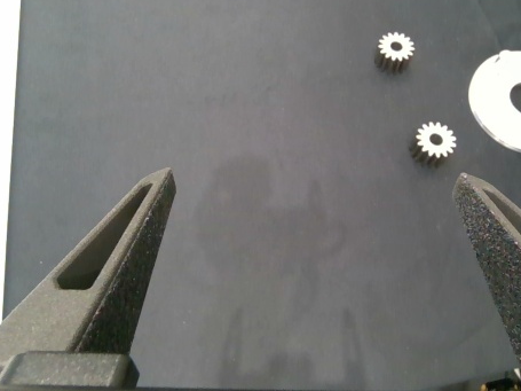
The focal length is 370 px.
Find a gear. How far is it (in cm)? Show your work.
Location: (394, 52)
Endpoints: (389, 72), (400, 33)
Span in the image = √((400 − 389)² + (72 − 33)²) = 41 px
Physical span ≈ 4.7 cm
Distance = focal length × physical span / span in the image = 370 × 4.7 / 41 = 42.4 cm
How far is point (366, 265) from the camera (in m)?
0.373
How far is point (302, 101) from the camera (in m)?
0.440
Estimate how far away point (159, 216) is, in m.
0.109
